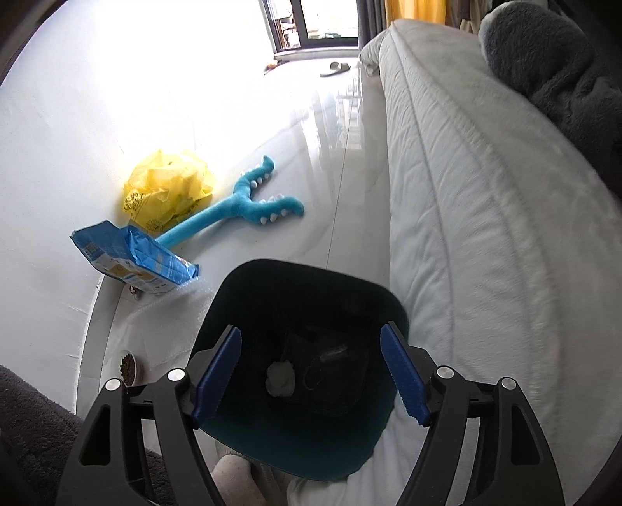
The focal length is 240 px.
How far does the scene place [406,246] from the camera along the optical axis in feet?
0.770

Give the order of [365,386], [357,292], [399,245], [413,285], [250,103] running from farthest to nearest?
[250,103] → [365,386] → [399,245] → [357,292] → [413,285]

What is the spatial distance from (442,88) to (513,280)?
0.225m

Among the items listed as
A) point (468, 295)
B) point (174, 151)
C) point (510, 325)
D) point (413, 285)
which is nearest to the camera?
point (510, 325)

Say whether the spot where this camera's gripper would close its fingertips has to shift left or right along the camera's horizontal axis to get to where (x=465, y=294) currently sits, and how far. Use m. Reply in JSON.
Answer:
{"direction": "right", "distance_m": 0.092}

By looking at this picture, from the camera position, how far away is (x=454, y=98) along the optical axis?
16.1 centimetres

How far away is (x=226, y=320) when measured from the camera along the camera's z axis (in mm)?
281

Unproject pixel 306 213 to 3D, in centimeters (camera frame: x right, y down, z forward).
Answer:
(-1.1, -13.7, 65.6)

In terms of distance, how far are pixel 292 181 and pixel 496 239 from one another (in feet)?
2.239

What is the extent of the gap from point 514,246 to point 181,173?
80.3cm

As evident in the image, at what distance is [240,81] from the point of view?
3.778 feet

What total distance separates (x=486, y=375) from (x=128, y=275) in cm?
64.6

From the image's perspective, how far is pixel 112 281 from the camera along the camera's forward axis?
618 mm

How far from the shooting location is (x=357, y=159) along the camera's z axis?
28.71 inches

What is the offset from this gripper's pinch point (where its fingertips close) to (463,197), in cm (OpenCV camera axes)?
(10.6, -8.2, 0.8)

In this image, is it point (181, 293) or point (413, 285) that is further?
point (181, 293)

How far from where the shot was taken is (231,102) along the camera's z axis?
1131 millimetres

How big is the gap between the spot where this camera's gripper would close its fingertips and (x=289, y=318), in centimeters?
30.0

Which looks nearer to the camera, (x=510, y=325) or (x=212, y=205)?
(x=510, y=325)

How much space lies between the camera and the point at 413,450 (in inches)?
4.21

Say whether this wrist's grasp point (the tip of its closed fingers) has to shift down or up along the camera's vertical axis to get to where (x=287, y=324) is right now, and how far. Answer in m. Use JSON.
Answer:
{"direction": "down", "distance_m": 0.078}

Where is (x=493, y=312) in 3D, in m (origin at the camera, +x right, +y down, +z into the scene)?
(0.094, 0.026, 0.094)

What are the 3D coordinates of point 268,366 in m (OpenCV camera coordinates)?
(-0.085, 0.207, 0.442)

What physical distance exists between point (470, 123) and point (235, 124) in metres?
1.126

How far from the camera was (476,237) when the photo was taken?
0.395ft

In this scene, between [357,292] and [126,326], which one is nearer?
[357,292]

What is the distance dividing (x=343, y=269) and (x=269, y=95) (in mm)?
1124
